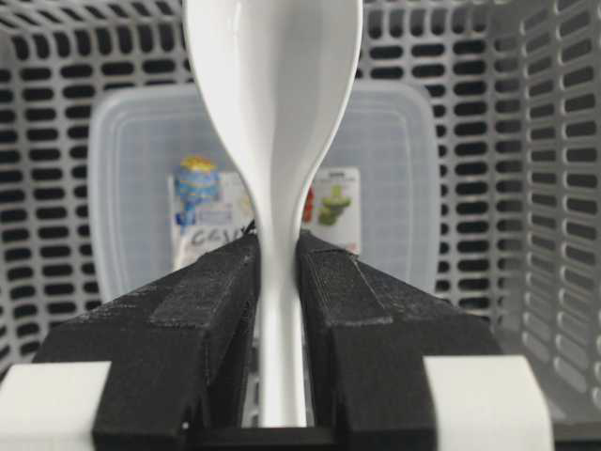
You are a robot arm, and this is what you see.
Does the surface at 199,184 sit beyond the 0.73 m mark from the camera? no
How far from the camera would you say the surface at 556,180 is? about 39.0 cm
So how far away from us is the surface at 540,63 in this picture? about 39.4 cm
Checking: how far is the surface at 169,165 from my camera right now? about 36.0 cm
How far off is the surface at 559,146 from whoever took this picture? about 37.7 cm
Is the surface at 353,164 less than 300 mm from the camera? no
